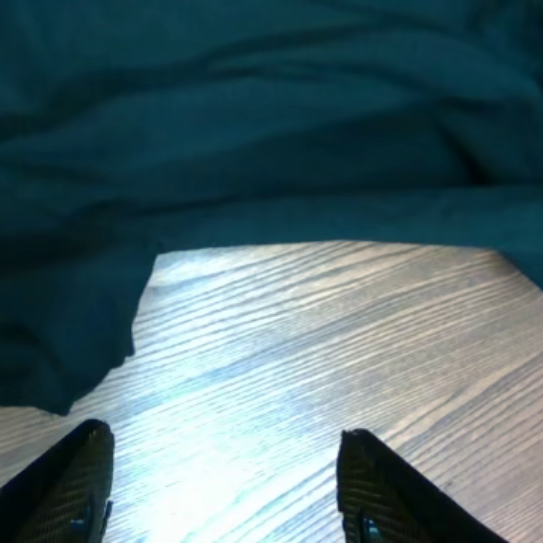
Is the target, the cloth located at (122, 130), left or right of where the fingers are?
left
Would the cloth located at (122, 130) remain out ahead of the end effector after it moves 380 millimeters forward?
no
